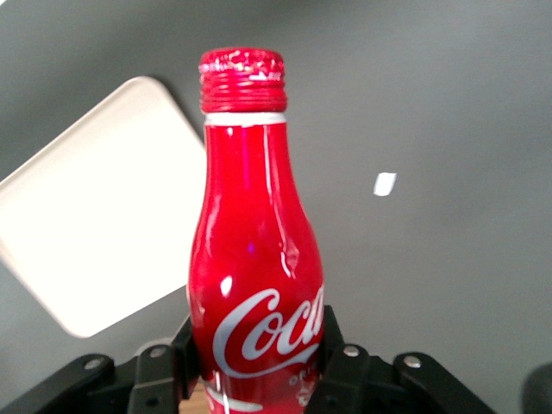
the bottle at (254, 260) further than 20 cm from cam
A. No
B. Yes
Answer: A
Which is closer to the camera if you compare the point at (519, 19) and the point at (291, 342)?
A. the point at (291, 342)
B. the point at (519, 19)
Answer: A
I'd like the distance from the camera to the point at (529, 32).
A. 71.9 cm
B. 35.6 cm
Answer: B
